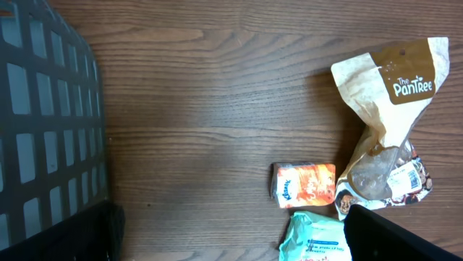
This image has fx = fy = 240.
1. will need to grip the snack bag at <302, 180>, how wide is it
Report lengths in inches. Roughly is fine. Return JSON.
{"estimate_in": 2}
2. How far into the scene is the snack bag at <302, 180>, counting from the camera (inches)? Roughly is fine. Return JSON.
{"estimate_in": 11}
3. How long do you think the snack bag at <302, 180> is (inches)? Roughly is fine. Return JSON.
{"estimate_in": 3}
